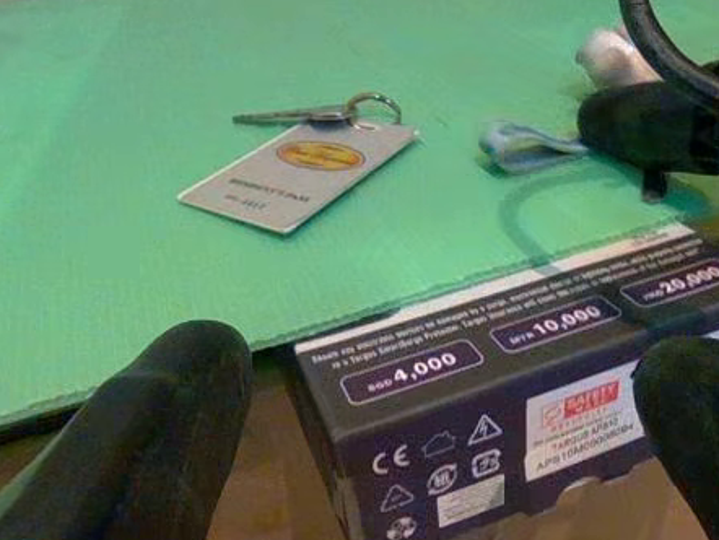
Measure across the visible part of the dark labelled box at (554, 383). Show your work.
Physical size ≈ 6.3 cm
Opposite edges: (518, 274), (586, 479)
Size in pixels = √((586 − 518)² + (479 − 274)²) = 216 px
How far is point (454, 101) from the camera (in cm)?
28.9
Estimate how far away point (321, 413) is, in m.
0.159
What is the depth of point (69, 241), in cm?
22.0
